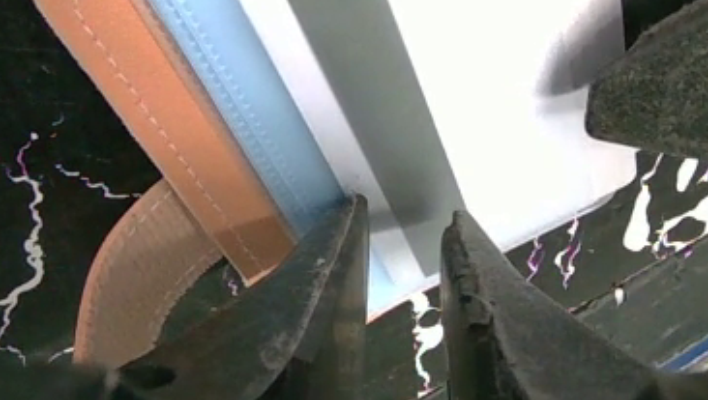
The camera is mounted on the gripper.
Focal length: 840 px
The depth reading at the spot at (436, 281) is seventeen centimetres.
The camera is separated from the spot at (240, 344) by nine centimetres.
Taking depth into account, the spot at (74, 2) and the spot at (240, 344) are five centimetres apart.
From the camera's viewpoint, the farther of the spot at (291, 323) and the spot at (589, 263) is the spot at (589, 263).
